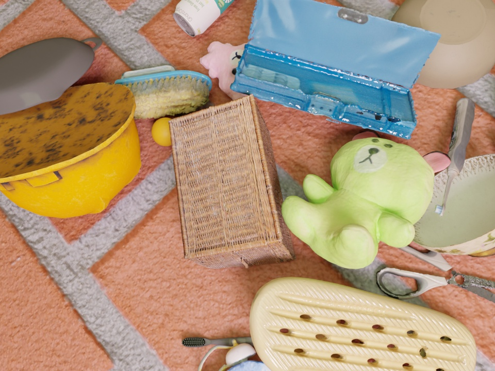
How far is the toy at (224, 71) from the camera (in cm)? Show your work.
Edges: (230, 43), (230, 98)
Physical size across the view ≈ 7.7 cm
Size in the image = 98 - 43 = 55 px
Focal length ≈ 470 px
Distance from the camera = focal length × physical size / size in the image = 470 × 7.7 / 55 = 65.8 cm
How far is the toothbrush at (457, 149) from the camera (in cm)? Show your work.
Edges: (466, 98), (442, 215)
Physical size across the view ≈ 14.4 cm
Size in the image = √((466 - 442)² + (215 - 98)²) = 119 px
Distance from the camera = focal length × physical size / size in the image = 470 × 14.4 / 119 = 56.9 cm
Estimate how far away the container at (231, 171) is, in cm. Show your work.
Edges: (211, 106), (244, 267)
Physical size across the view ≈ 20.3 cm
Size in the image = √((244 - 211)² + (267 - 106)²) = 164 px
Distance from the camera = focal length × physical size / size in the image = 470 × 20.3 / 164 = 58.2 cm
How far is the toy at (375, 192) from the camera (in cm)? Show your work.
Edges: (387, 139), (330, 262)
Physical size across the view ≈ 15.9 cm
Size in the image = √((387 - 330)² + (262 - 139)²) = 136 px
Distance from the camera = focal length × physical size / size in the image = 470 × 15.9 / 136 = 54.9 cm
